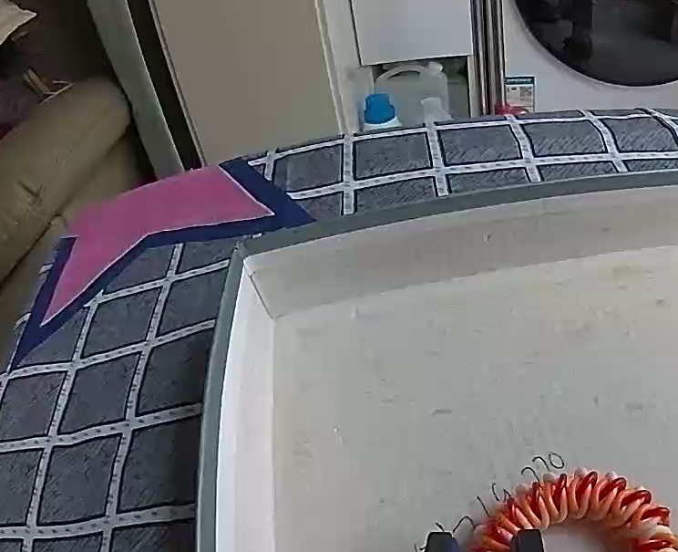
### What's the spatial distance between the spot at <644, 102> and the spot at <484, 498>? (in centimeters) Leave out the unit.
117.7

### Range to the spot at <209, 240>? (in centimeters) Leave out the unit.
26.9

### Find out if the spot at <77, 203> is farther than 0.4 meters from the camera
Yes.

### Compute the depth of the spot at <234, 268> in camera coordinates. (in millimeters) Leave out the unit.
184

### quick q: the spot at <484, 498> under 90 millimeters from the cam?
No.

